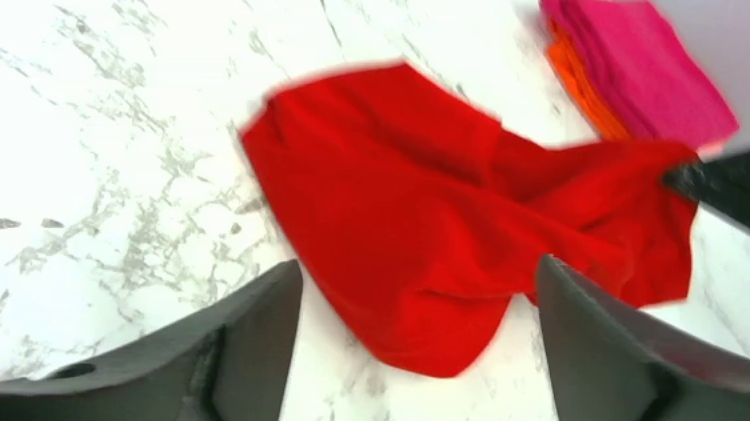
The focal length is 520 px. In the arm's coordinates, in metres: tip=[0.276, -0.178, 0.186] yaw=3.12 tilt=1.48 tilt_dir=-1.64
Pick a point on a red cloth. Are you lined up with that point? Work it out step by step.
Red cloth: at (419, 212)
Where the gripper would land, going straight down: (263, 405)
Gap right in the picture ≈ 0.045 m
Gap up in the picture ≈ 0.083 m
Picture right, in the arm's axes = (cos(yaw), sin(yaw)) = (cos(3.12), sin(3.12)) = (-1.000, 0.022)
Picture up, in the arm's axes = (-sin(yaw), cos(yaw)) = (-0.022, -1.000)
Move = gap right × picture right + gap up × picture up = 0.045 × (-1.000, 0.022) + 0.083 × (-0.022, -1.000) = (-0.047, -0.082) m
New position = tip + move = (0.276, -0.178) + (-0.047, -0.082) = (0.229, -0.260) m
Distance to move = √((-0.047)² + (-0.082)²) = 0.095 m
Lined up (within 0.02 m)? 0.095 ≥ 0.02, so no
